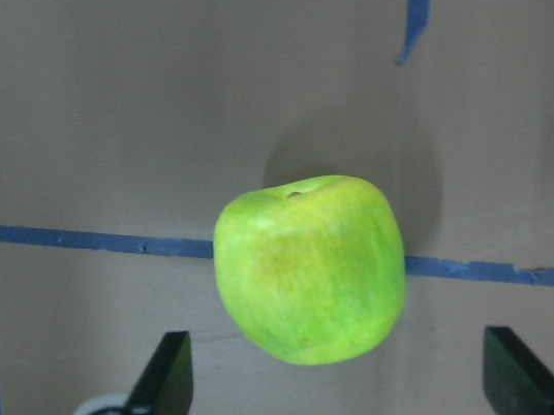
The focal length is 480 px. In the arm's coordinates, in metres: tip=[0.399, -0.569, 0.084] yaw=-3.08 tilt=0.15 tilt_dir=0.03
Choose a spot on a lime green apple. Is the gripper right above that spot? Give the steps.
Lime green apple: pixel (308, 268)
Going straight down, the gripper lands at: (339, 307)
Error right in the picture ≈ -0.012 m
Error up in the picture ≈ 0.016 m
Picture right, in the arm's axes = (cos(yaw), sin(yaw)) = (cos(-3.08), sin(-3.08)) = (-0.998, -0.062)
Picture up, in the arm's axes = (-sin(yaw), cos(yaw)) = (0.062, -0.998)
Move = error right * picture right + error up * picture up = -0.012 * (-0.998, -0.062) + 0.016 * (0.062, -0.998) = (0.013, -0.015) m
Goal = tip + move = (0.399, -0.569) + (0.013, -0.015) = (0.412, -0.584) m
Distance to move = sqrt(0.013^2 + (-0.015)^2) = 0.01985 m
Lined up (within 0.02 m)? 0.01985 < 0.02, so yes
